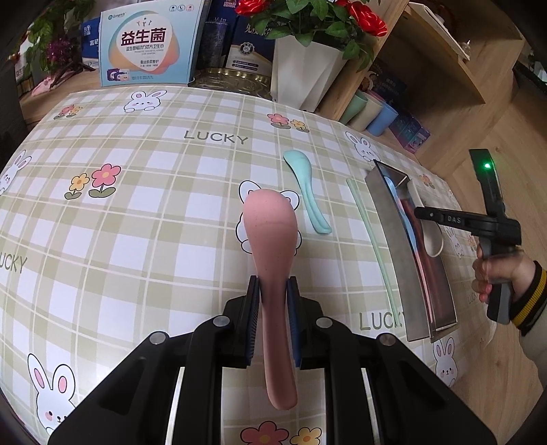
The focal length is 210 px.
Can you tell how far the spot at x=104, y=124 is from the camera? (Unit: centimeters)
22.6 cm, roughly.
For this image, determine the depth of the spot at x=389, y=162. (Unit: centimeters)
It's about 42.3 cm away.
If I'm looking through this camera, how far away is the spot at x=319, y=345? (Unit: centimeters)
7.0 cm, roughly.
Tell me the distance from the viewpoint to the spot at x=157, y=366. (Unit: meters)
0.051 m, roughly.
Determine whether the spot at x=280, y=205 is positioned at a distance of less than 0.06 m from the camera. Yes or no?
No.
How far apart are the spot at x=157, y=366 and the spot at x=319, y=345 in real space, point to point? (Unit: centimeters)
It comes to 6.0 cm.
